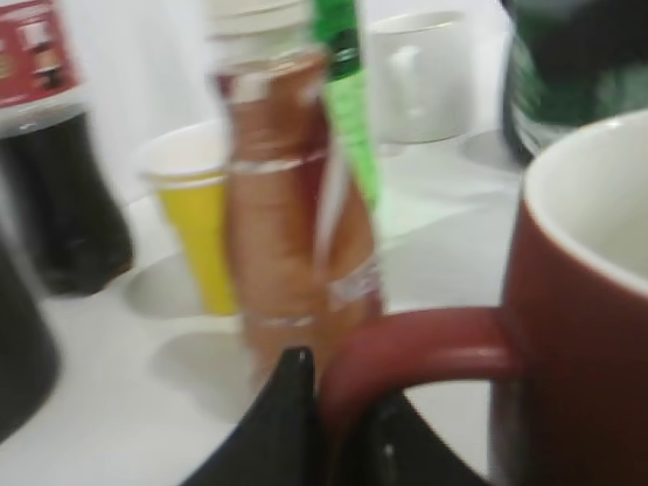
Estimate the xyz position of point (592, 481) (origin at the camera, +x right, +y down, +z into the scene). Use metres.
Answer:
(0.035, 0.031, 0.076)

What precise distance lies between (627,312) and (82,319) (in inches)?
11.71

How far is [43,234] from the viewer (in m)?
0.311

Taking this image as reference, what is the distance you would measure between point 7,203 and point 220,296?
132mm

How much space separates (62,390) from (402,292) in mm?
164

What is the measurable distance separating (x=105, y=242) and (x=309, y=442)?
0.878ft

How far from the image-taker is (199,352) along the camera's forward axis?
10.57 inches

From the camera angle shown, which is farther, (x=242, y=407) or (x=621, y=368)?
(x=242, y=407)

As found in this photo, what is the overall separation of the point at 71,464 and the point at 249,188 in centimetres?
13.2

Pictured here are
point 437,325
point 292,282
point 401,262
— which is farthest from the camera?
point 401,262

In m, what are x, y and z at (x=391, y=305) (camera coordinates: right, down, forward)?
(0.033, 0.030, 0.278)

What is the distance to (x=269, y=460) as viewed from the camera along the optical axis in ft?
0.254

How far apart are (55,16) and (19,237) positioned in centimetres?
12.0

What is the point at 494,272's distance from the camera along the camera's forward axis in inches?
11.36

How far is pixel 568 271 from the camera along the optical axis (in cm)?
7.0

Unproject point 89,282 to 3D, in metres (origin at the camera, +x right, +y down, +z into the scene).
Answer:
(-0.133, 0.022, 0.325)

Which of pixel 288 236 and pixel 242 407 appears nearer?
pixel 288 236

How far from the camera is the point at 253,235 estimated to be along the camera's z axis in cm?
18.1

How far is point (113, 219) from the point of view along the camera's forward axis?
1.087 ft

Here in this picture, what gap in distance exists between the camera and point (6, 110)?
11.07 inches

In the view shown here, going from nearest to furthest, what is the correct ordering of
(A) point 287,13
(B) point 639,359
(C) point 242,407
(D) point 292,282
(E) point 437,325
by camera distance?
(B) point 639,359 < (E) point 437,325 < (A) point 287,13 < (D) point 292,282 < (C) point 242,407

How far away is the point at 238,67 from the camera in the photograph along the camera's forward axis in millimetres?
163
